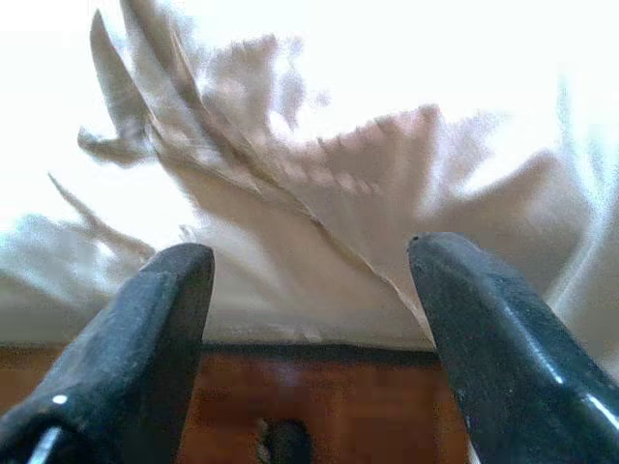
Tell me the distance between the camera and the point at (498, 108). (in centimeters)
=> roughly 16.1cm
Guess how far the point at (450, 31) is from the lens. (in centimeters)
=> roughly 17.6cm
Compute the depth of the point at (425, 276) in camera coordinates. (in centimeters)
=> roughly 9.4cm
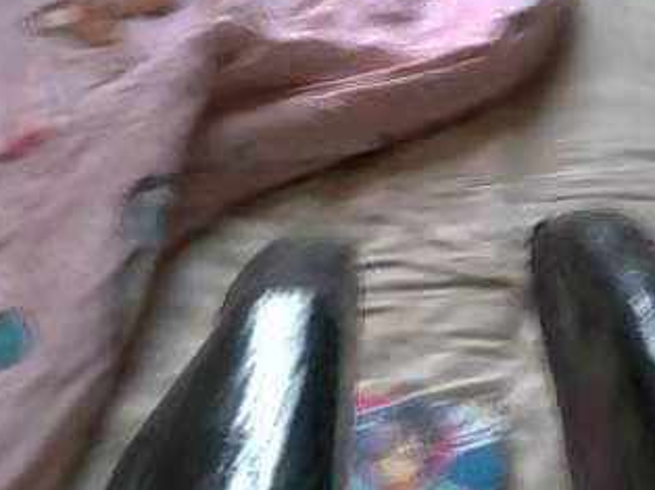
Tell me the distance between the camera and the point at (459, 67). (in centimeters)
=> roughly 68.7cm
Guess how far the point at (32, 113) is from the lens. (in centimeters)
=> roughly 80.0cm
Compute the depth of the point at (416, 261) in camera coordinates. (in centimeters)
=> roughly 59.8cm
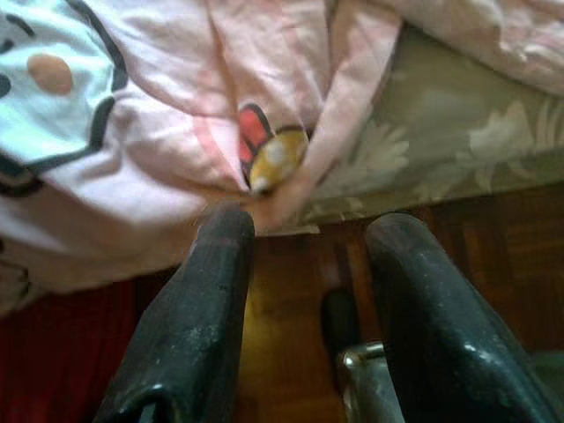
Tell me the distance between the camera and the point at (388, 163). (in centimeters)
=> roughly 30.1cm
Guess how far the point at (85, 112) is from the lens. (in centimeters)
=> roughly 25.4cm
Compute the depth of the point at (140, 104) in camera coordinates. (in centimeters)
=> roughly 26.0cm
